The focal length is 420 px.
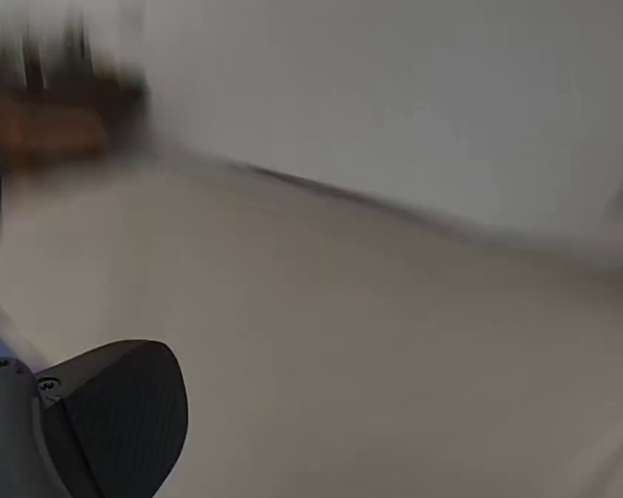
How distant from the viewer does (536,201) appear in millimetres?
889

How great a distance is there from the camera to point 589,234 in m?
0.888

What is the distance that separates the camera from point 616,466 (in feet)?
1.319

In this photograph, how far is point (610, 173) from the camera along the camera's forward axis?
2.545 ft

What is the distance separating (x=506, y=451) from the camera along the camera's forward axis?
460 mm

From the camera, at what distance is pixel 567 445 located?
1.477 ft

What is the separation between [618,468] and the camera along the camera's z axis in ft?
1.304

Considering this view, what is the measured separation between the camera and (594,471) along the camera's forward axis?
408mm

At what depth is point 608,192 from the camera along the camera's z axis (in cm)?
80.3
